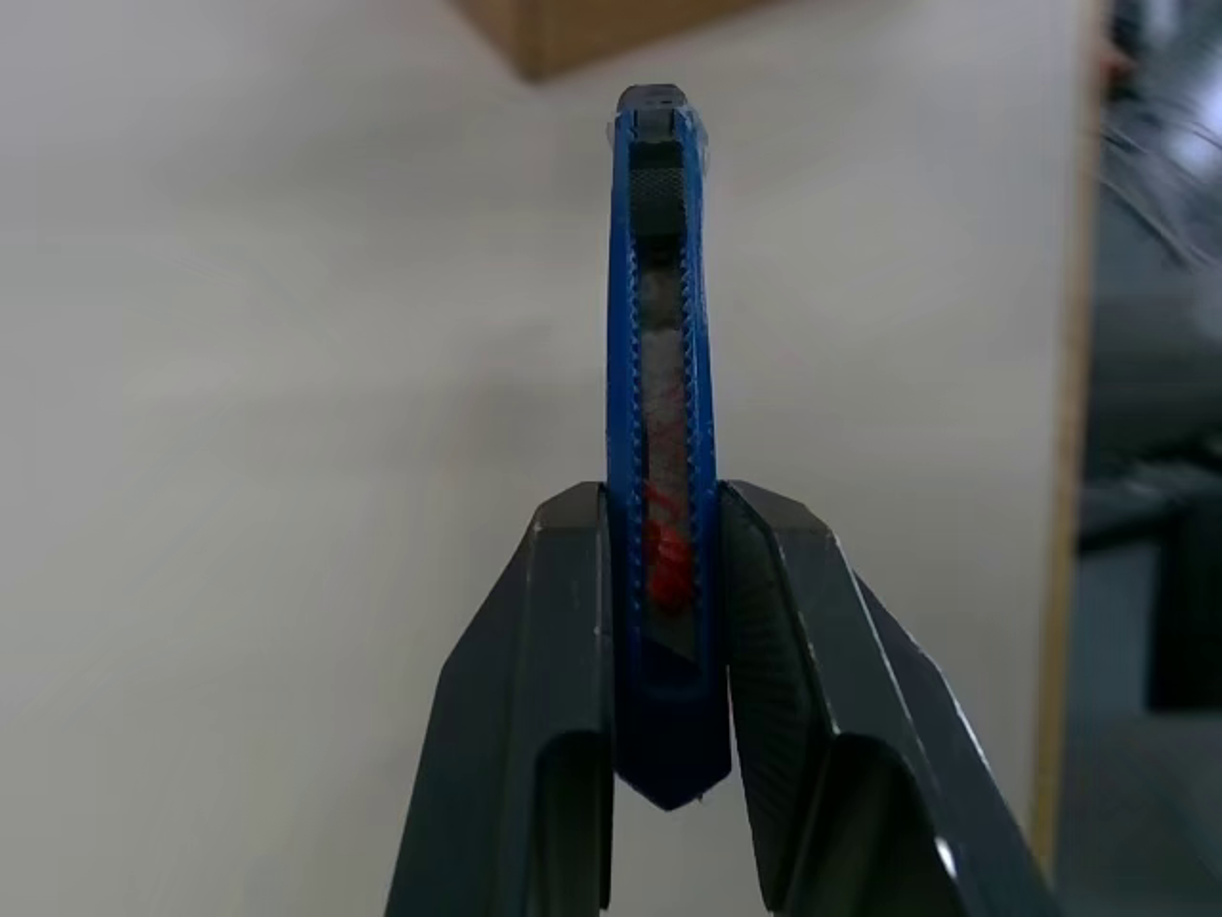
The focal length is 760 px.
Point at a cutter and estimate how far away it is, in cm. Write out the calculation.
Position in the image: (663, 381)
Opposite edges: (606, 449), (714, 444)
Size in the image = √((714 - 606)² + (449 - 444)²) = 108 px
True size ≈ 1.3 cm
Depth = focal length · true size / size in the image = 760 · 1.3 / 108 = 9.1 cm
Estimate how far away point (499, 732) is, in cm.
6.0
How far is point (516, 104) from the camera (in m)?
0.191
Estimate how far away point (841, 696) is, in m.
0.061
